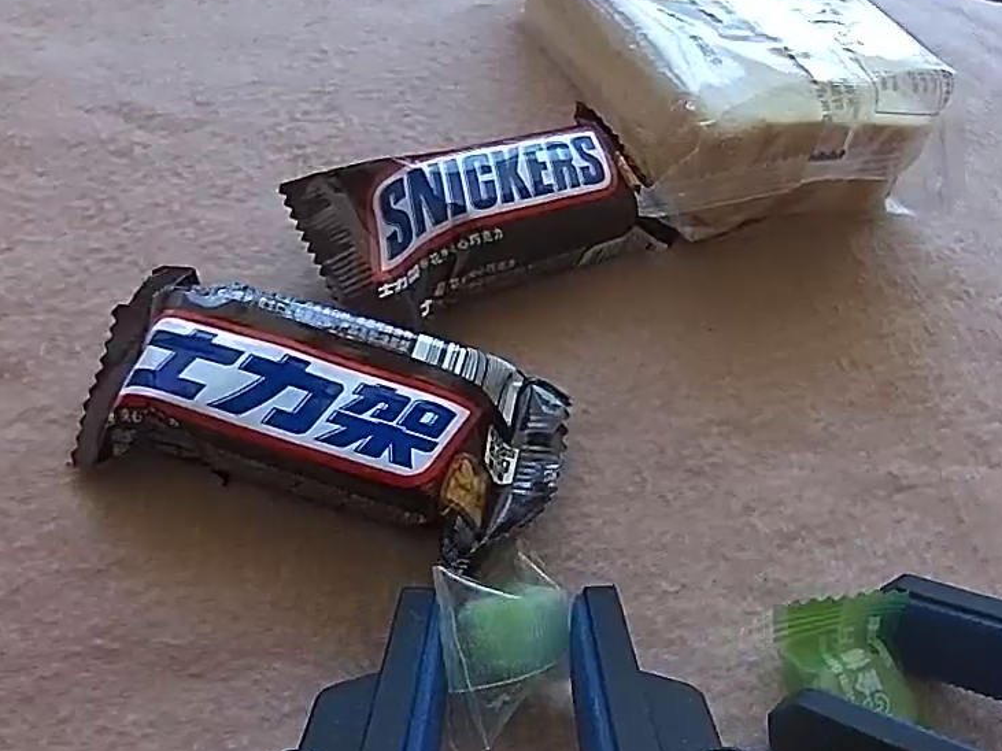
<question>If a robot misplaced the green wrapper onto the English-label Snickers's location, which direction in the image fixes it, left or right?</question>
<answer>right</answer>
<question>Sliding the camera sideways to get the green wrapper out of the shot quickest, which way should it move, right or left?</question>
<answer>left</answer>
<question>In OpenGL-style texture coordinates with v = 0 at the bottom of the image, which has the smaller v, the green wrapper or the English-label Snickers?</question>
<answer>the green wrapper</answer>
